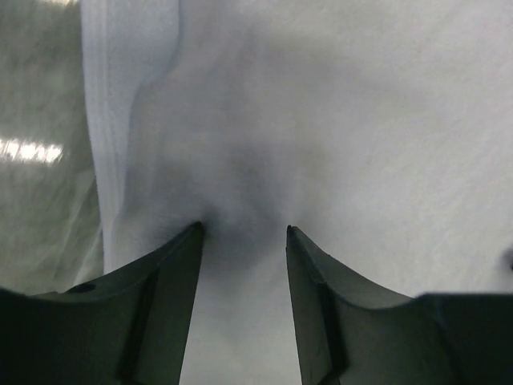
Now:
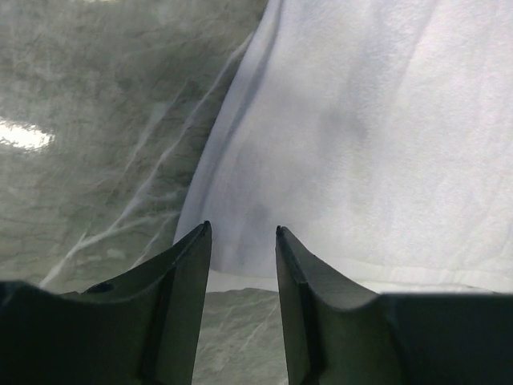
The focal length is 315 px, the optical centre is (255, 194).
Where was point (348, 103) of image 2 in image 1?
[304, 129]
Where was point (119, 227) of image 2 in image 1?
hidden
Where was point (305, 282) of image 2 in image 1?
on the gripper
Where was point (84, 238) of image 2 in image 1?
hidden
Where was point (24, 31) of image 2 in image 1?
out of view
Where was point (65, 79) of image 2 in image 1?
out of view
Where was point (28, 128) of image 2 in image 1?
out of view
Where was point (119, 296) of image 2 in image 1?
on the gripper
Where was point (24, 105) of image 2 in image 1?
out of view
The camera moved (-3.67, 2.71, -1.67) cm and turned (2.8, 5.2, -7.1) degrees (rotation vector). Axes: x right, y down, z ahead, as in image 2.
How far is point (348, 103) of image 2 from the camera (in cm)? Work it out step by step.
Same point in image 1: (304, 129)
Lens distortion: small
With the camera's turn undone = (304, 129) rotated by (-2.8, -5.2, 7.1) degrees = (281, 150)
Shift in x = 281 - 348 = -67 px
Pixels from centre = 281 - 255 = 26 px
Depth = (focal length · move right - pixels from centre · move ahead) / shift = (315 · (-3.67) - 26 · (-1.67)) / (-67) = (-1156.05 - (-43.42)) / (-67) = -1112.63 / (-67) = 16.6 cm
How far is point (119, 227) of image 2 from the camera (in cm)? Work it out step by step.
Same point in image 1: hidden, so can't triangulate
Depth ≈ 15.0 cm
